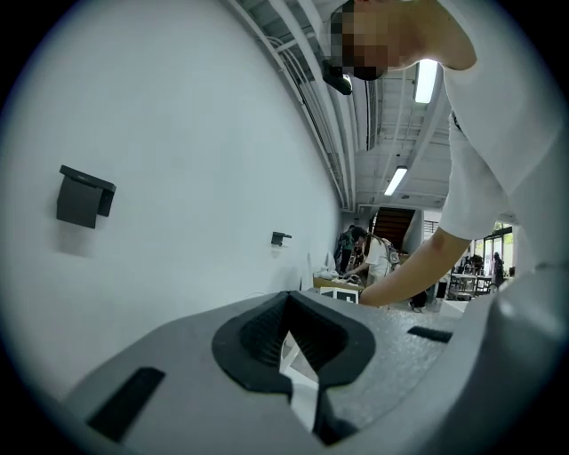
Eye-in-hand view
Input: If you measured straight from the spot at pixel (x=216, y=275) to the spot at pixel (x=264, y=187) with a ruler, what would you get? Use centimetres.
Output: 65.3
Input: Given the spot at pixel (x=280, y=239) and the spot at pixel (x=404, y=259), return the one farther from the camera.
Output: spot at pixel (x=404, y=259)
Input: how far is it the spot at pixel (x=367, y=176) to the spot at pixel (x=288, y=104)
Use centimetres.
Output: 265.4
Input: How far into the scene is the spot at pixel (x=288, y=104), counting from the camera? Use centimetres.
Output: 108.5
Input: I'd like to know the distance between the spot at pixel (x=280, y=239) and the spot at pixel (x=404, y=259). Use centimetres.
Output: 426.2
Input: Okay, how far behind the spot at pixel (x=216, y=275) does the spot at pixel (x=264, y=187) sit? Use centimetres.
Output: 28.7
